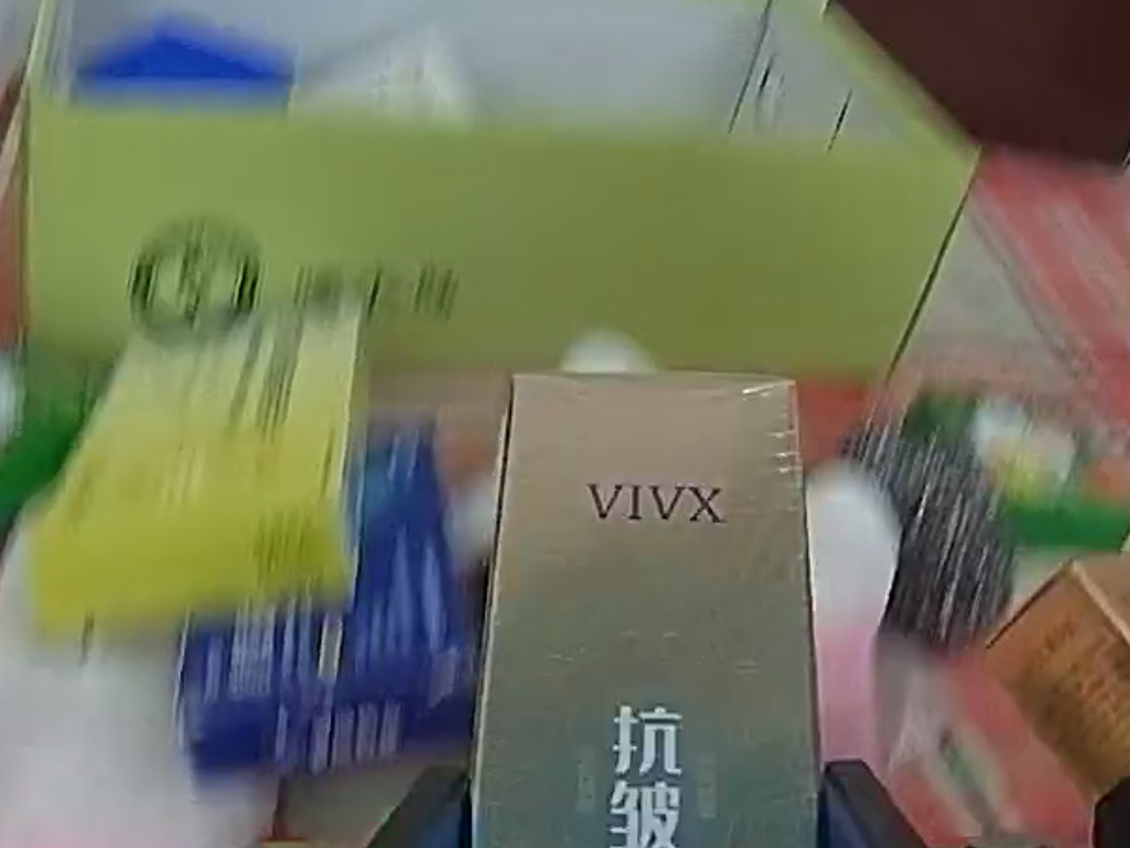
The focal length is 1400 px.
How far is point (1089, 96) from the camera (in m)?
0.678
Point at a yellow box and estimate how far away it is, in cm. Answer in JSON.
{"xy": [205, 499], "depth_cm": 26.5}
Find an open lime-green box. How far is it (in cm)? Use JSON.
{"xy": [478, 198], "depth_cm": 36.4}
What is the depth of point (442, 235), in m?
0.367
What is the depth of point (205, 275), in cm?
35.2
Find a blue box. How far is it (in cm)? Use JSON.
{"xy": [331, 668], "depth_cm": 24.2}
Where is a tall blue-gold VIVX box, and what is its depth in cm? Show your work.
Pixel: (647, 689)
Edges: (474, 775), (816, 775)
Size in pixels = 816 - 474 = 342 px
Physical size ≈ 3.3 cm
Distance = focal length * physical size / size in pixels = 1400 * 3.3 / 342 = 13.5 cm
